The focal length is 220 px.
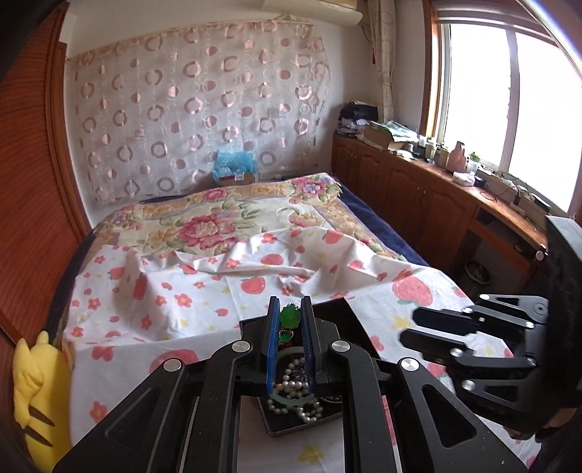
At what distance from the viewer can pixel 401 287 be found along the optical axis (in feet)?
1.130

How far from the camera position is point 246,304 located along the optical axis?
2.039 feet

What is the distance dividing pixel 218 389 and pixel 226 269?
0.709m

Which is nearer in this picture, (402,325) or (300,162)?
(402,325)

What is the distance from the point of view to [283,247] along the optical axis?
859mm

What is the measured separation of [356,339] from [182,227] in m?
0.963

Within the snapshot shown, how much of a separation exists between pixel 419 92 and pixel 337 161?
1.072 meters

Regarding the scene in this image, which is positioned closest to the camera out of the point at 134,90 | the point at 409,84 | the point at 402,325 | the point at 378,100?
the point at 402,325

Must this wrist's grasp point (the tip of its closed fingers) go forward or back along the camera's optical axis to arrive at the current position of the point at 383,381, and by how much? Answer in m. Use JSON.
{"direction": "back", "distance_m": 0.066}

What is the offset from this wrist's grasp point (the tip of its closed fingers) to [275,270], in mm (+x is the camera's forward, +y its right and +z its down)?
(605, -49, 41)

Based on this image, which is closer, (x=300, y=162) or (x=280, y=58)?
(x=280, y=58)

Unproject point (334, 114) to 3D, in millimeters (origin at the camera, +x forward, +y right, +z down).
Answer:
(1845, 420, -1270)

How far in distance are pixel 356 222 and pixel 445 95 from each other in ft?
4.867

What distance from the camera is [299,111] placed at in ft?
5.593

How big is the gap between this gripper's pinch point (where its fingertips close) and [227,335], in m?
0.183

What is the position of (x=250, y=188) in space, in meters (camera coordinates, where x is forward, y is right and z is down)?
(1.245, -0.233, -0.339)

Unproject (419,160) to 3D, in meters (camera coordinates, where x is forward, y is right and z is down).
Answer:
(1.337, 0.935, -0.628)

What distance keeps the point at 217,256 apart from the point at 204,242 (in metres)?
0.135

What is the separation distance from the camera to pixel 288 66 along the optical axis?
143.0 cm

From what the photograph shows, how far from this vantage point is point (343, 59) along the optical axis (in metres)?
1.504

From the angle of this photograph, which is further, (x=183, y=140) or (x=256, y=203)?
(x=183, y=140)

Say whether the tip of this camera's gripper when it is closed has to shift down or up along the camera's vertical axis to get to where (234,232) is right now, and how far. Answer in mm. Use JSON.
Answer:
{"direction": "up", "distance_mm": 101}

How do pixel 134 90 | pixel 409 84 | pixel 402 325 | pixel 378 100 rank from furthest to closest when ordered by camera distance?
pixel 378 100 > pixel 409 84 > pixel 134 90 > pixel 402 325

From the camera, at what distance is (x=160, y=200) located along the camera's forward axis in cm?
114.7

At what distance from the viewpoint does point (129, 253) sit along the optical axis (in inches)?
29.26

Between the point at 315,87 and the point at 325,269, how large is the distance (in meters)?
1.735

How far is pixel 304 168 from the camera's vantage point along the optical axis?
80.62 inches
